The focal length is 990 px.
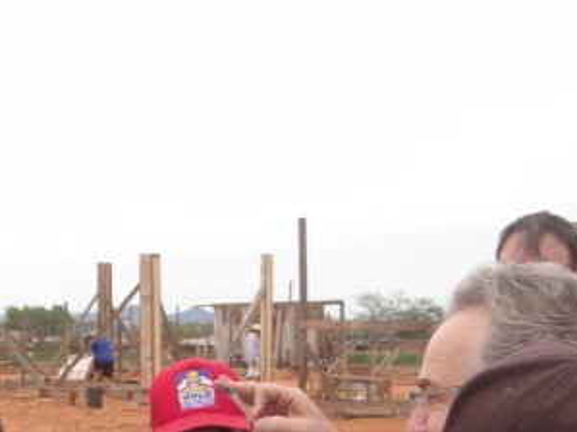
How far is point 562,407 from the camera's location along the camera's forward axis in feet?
3.64

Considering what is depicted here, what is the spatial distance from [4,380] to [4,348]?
761 cm

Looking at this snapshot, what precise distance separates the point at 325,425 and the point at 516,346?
695mm

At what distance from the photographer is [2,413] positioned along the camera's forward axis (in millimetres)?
18285

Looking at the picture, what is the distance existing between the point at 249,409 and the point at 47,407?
59.0 feet

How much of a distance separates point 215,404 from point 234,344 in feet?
54.1

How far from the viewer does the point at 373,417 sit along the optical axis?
19.5m

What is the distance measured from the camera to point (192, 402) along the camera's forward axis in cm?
298

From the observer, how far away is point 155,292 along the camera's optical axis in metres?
17.6

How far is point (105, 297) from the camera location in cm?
2031

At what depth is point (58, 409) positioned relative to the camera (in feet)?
63.1

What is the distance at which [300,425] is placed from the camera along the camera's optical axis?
2410 mm

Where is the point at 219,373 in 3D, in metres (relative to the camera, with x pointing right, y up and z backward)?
(-0.22, -0.51, -3.17)

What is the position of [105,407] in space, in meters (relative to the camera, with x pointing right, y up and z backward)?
(-3.76, -3.97, -19.89)

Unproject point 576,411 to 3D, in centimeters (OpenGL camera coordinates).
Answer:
(30, -21, -110)

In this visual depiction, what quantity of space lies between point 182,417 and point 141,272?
1497 centimetres

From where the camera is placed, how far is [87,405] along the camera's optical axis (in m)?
19.8
